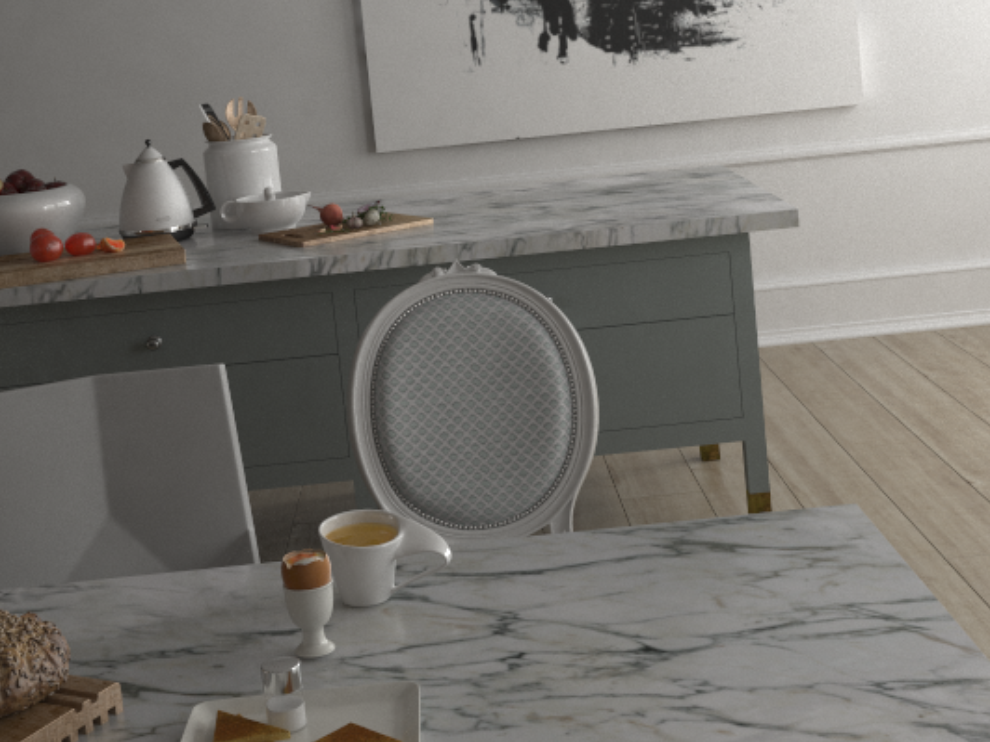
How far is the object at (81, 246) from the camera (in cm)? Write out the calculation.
Edge pixels: (29, 243), (121, 252)
Physical span ≈ 19.4 cm
Span in pixels = √((121 − 29)² + (252 − 243)²) = 92 px
Focal length ≈ 1650 px
Distance from the camera = focal length × physical span ÷ span in pixels = 1650 × 19.4 ÷ 92 = 347.9 cm
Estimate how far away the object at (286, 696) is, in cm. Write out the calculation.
Edge pixels: (284, 661), (291, 734)
Physical span ≈ 6.5 cm
Span in pixels = √((291 − 284)² + (734 − 661)²) = 73 px
Distance from the camera = focal length × physical span ÷ span in pixels = 1650 × 6.5 ÷ 73 = 146.9 cm
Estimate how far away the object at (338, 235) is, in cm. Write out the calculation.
Edge pixels: (267, 243), (428, 217)
Physical span ≈ 36.1 cm
Span in pixels = √((428 − 267)² + (243 − 217)²) = 163 px
Distance from the camera = focal length × physical span ÷ span in pixels = 1650 × 36.1 ÷ 163 = 365.4 cm
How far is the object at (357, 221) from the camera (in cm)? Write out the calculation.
Edge pixels: (319, 224), (391, 212)
Physical span ≈ 15.9 cm
Span in pixels = √((391 − 319)² + (224 − 212)²) = 73 px
Distance from the camera = focal length × physical span ÷ span in pixels = 1650 × 15.9 ÷ 73 = 359.4 cm
